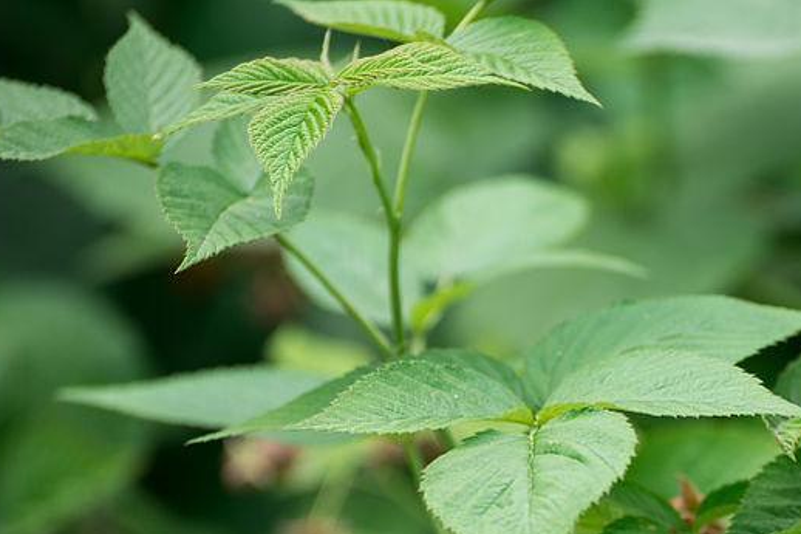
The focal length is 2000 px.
The distance between the lens and the green stem near (336, 293) is 0.444 m.
The z-distance from the camera to the surface at (650, 321) is 0.423 m.
As the crow flies, the surface at (650, 321) to the green stem near (336, 293) is 0.073 m.
